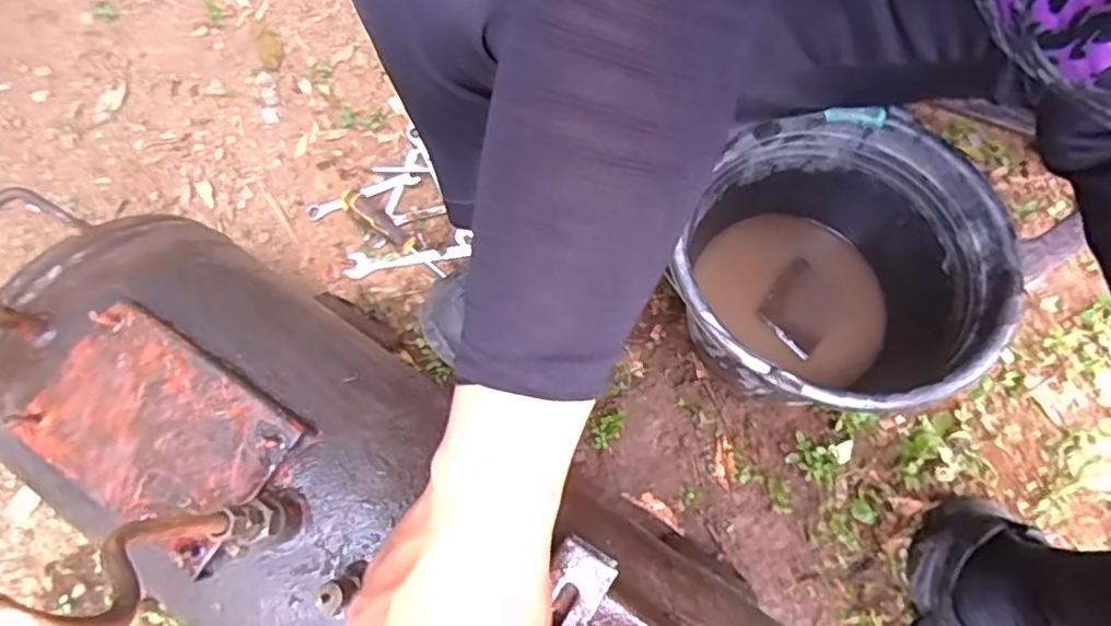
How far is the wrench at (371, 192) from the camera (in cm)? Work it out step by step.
Edge pixels: (308, 215), (417, 176)
True size parallel to the image plane ≈ 13.9 cm
Size in pixels = sqrt((417 - 308)^2 + (215 - 176)^2) = 116 px
Focal length ≈ 670 px
Depth = focal length * true size / size in pixels = 670 * 13.9 / 116 = 80.3 cm
